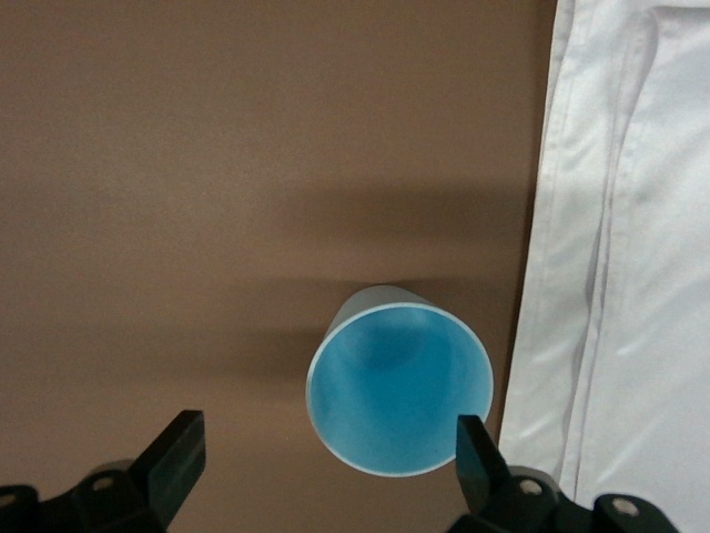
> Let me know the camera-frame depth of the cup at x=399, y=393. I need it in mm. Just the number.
240
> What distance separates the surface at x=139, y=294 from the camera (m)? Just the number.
0.246
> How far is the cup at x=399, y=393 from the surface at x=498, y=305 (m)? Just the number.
0.079
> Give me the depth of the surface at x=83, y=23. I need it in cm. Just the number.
22.1
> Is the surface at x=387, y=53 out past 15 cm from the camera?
Yes.
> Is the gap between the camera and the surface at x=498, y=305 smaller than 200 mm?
No.
